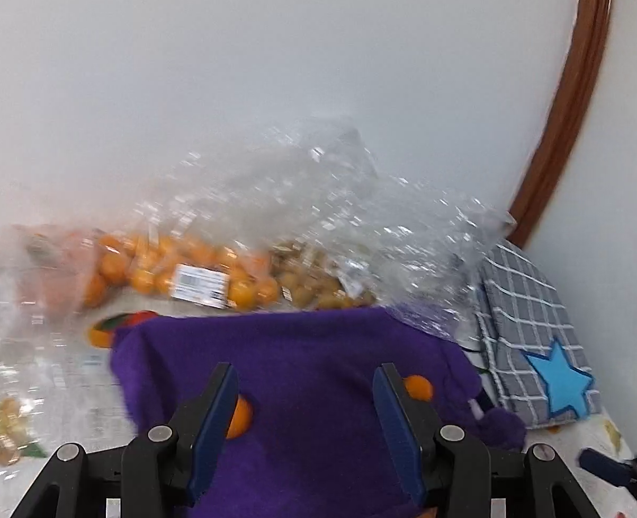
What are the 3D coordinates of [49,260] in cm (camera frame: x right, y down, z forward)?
(-25.9, -0.6, 23.6)

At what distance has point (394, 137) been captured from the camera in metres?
0.453

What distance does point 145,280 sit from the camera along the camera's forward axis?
320 mm

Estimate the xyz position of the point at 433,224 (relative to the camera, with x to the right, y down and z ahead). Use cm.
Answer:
(11.8, -3.7, 31.9)

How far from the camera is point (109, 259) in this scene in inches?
12.44

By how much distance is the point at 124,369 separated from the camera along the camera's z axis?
22.3 centimetres

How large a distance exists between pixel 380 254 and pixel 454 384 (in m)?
0.173

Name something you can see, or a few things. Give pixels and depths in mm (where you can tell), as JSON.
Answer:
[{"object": "cloth", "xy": [311, 438], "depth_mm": 248}, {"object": "oranges", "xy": [241, 418]}]

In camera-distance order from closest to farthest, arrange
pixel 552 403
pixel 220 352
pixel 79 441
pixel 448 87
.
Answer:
1. pixel 79 441
2. pixel 220 352
3. pixel 552 403
4. pixel 448 87

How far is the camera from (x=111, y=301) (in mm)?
307

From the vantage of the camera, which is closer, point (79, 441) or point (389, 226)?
point (79, 441)

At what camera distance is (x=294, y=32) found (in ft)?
1.035

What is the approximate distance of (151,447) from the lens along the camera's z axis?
0.203 feet

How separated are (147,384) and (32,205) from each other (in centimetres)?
30.6

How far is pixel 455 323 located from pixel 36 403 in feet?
1.488

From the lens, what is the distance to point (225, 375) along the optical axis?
10.0cm

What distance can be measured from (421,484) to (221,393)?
0.064 m

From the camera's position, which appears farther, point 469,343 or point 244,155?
point 469,343
